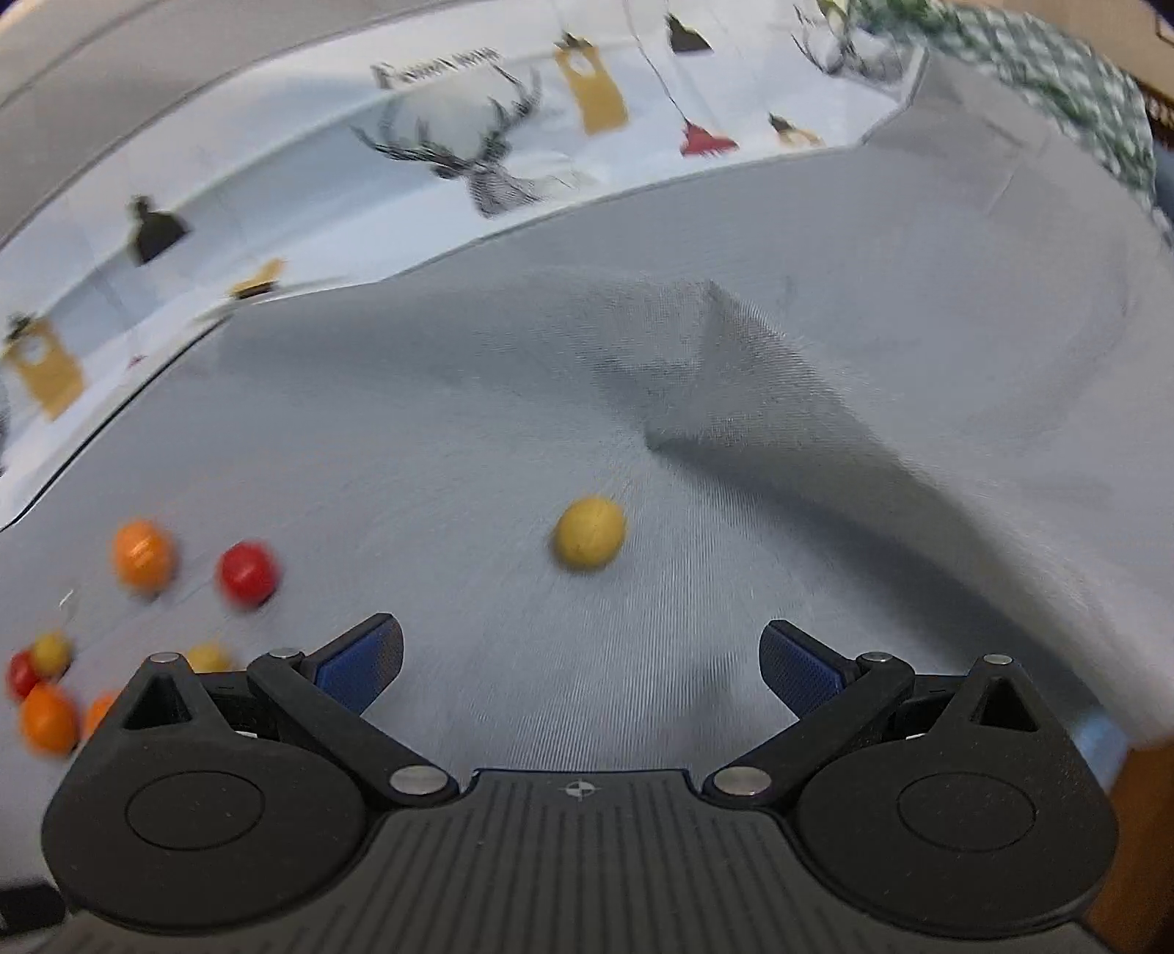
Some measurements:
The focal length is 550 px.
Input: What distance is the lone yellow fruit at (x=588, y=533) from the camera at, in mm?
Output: 209 millimeters
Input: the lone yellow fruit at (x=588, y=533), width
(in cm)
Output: 2.7 centimeters
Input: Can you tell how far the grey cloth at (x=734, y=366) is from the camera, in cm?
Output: 21.8 centimeters
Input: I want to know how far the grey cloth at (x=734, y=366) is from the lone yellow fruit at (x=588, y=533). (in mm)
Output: 91 millimeters
